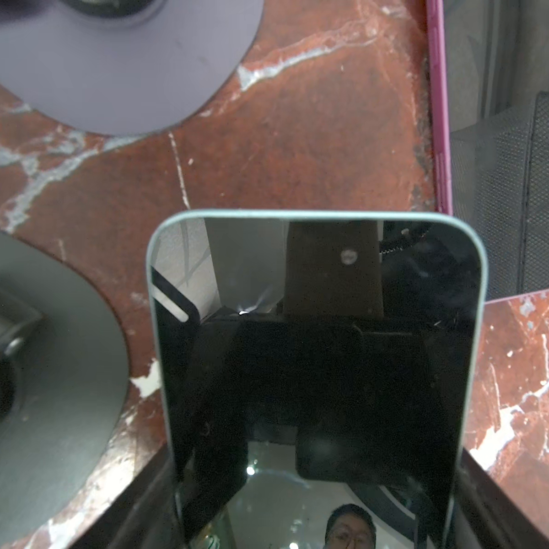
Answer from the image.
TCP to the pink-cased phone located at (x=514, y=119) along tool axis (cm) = 6.3
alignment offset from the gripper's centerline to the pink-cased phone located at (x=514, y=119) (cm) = right: 7.3, up: 8.4
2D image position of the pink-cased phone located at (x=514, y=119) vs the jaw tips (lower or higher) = higher
